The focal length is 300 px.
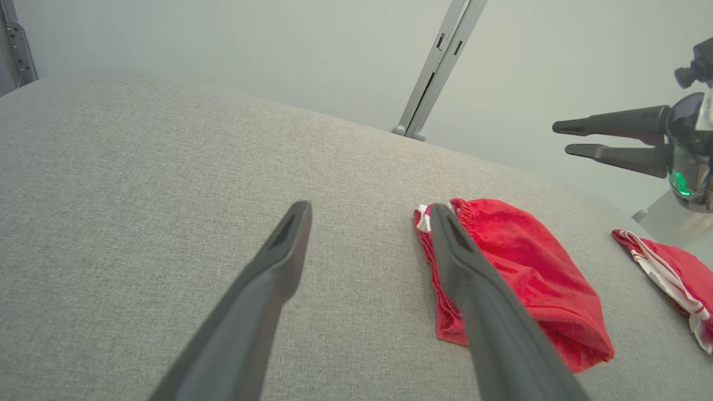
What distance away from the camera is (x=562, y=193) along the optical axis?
1.810 feet

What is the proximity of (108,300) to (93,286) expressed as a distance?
0.051 feet

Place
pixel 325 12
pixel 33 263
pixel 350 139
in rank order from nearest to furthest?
1. pixel 33 263
2. pixel 350 139
3. pixel 325 12

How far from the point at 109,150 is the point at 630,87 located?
3.890 feet

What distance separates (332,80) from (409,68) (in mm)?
205

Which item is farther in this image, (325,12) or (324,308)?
(325,12)

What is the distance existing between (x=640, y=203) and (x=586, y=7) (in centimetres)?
80.8

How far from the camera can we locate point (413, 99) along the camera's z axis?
827 millimetres

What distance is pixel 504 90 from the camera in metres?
0.81

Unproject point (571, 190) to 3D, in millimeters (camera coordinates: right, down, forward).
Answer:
(437, -21, 585)

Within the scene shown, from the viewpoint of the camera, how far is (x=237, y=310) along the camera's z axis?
2.52 inches

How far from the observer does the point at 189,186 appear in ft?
0.89

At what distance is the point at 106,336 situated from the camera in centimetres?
17.7

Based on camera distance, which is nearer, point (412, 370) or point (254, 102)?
point (412, 370)

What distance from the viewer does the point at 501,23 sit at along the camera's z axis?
27.66 inches

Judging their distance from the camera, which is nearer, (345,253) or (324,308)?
(324,308)

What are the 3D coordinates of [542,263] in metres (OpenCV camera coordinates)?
(0.176, 0.060, 0.275)

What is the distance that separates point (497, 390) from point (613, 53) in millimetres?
1046

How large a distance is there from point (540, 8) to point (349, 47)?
1.543ft

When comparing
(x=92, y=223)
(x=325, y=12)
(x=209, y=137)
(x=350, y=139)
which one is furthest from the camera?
(x=325, y=12)

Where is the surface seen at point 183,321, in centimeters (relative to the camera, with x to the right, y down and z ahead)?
(-11.6, 8.0, 19.6)

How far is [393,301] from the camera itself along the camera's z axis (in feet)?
0.83

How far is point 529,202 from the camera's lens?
465mm
